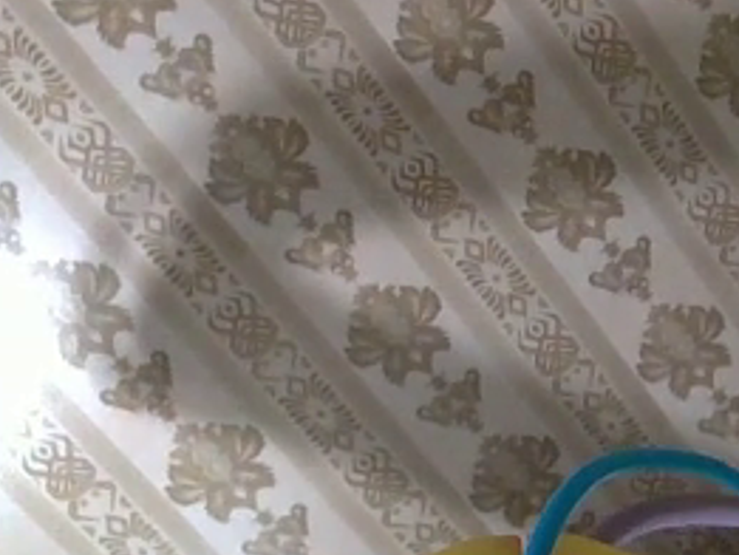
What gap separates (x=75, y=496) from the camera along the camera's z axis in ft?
2.371

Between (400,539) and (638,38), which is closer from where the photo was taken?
(638,38)

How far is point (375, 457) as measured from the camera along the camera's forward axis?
73.4 cm

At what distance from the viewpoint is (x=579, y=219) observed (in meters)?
0.702

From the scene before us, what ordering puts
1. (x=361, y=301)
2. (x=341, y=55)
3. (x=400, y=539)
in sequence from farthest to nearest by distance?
(x=400, y=539)
(x=361, y=301)
(x=341, y=55)

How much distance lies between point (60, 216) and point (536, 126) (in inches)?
11.40

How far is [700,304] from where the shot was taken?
2.381 ft

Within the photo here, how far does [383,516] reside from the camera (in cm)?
74.5

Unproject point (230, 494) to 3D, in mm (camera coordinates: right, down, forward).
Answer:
(-85, 135, 732)

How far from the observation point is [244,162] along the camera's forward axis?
674 millimetres

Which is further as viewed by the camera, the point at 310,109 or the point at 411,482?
the point at 411,482

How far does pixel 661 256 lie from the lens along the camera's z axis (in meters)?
0.714

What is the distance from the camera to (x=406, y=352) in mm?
716

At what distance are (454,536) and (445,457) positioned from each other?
5.7cm

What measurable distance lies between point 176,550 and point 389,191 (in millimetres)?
266

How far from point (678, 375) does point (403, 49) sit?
0.287 metres

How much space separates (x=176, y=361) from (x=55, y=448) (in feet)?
0.297

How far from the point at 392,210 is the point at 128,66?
0.177 m

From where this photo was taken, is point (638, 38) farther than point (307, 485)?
No

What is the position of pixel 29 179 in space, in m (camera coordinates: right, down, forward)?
(-0.195, -0.058, 0.666)

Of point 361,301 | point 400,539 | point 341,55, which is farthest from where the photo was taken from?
point 400,539

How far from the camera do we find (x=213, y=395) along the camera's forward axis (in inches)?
28.06

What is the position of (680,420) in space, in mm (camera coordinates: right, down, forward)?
(213, 98, 747)
